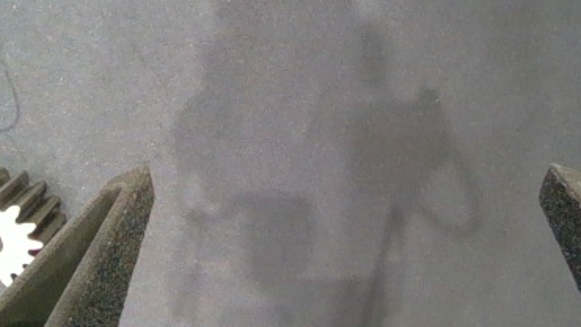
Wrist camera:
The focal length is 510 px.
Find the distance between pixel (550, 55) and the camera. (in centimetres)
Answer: 24.4 centimetres
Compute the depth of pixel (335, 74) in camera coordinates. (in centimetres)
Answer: 24.5 centimetres
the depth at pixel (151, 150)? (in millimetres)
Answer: 255 millimetres
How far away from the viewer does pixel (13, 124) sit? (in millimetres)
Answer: 249 millimetres
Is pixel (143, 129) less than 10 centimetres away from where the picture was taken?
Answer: no
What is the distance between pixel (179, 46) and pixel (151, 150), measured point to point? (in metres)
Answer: 0.053 metres
